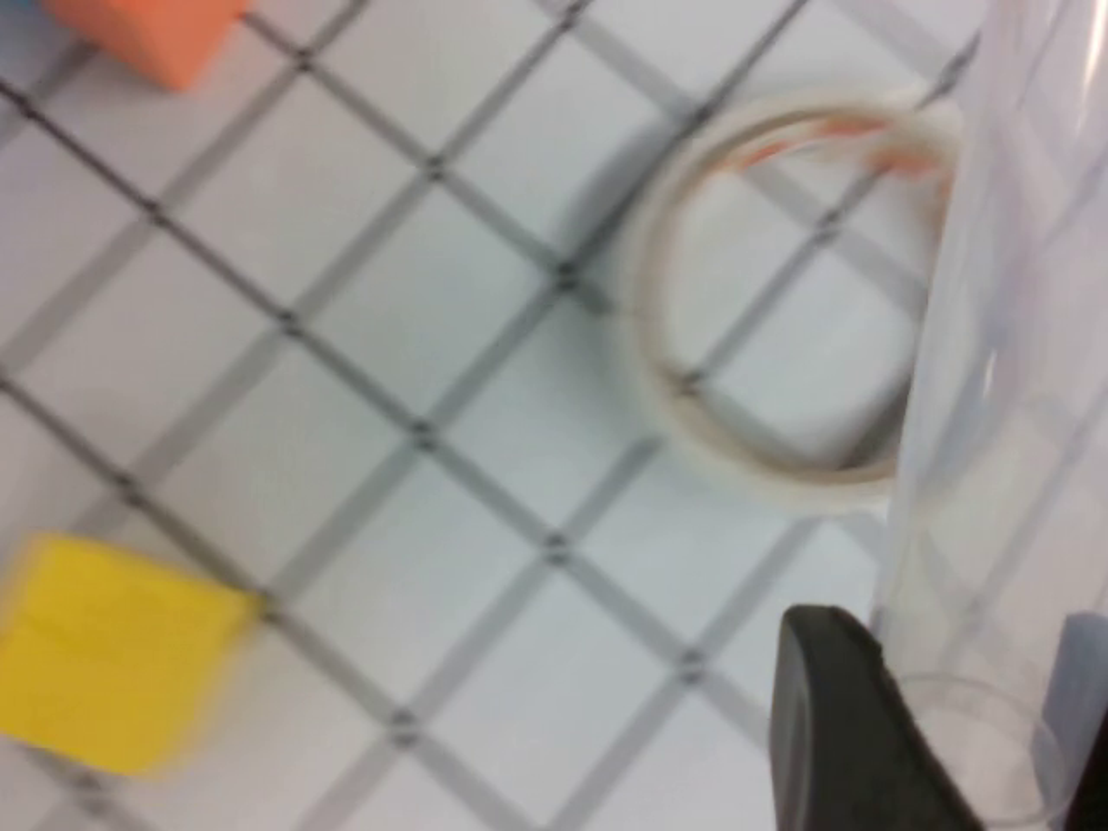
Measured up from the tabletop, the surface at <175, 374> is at 0 centimetres.
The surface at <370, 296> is 0 centimetres above the tabletop.
